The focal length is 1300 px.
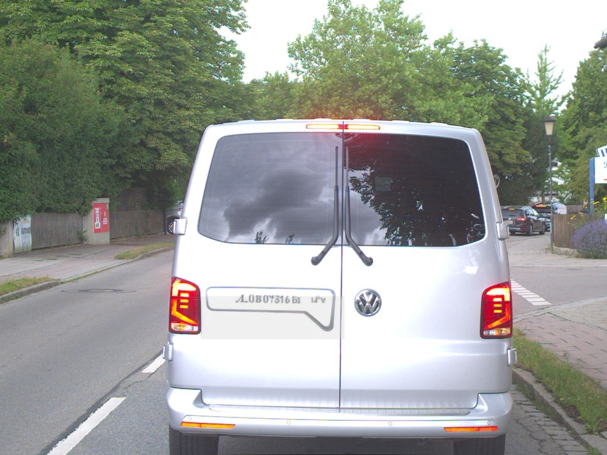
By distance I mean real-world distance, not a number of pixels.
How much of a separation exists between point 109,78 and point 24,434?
32956mm

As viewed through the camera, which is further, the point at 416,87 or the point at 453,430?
the point at 416,87

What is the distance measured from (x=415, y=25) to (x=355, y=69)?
460 cm

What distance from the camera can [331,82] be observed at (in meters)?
79.9

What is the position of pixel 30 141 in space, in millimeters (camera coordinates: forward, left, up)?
(32770, 6853, 2133)

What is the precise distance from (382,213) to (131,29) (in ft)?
133

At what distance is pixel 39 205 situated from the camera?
3458cm

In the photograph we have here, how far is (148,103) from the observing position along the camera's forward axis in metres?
44.0

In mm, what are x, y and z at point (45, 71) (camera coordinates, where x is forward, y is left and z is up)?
(35087, 6949, 4176)

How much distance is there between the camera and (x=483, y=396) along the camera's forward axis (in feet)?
21.2

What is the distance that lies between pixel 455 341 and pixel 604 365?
18.1ft

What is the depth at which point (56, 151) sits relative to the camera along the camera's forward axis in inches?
1424

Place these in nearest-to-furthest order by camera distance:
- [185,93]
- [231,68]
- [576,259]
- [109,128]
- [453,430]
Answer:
[453,430]
[576,259]
[109,128]
[185,93]
[231,68]

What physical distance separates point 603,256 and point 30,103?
580 inches

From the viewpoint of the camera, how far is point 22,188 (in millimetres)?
33509

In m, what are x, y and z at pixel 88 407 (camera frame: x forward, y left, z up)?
(9.81, 1.61, -1.35)

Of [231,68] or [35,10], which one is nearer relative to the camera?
[35,10]

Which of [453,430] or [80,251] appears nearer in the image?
[453,430]

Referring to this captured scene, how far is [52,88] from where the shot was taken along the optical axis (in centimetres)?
3302

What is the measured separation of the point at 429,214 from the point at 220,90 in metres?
41.8

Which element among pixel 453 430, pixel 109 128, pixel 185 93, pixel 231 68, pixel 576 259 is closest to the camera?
pixel 453 430

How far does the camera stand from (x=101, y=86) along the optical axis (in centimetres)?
4054

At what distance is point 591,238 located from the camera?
107ft
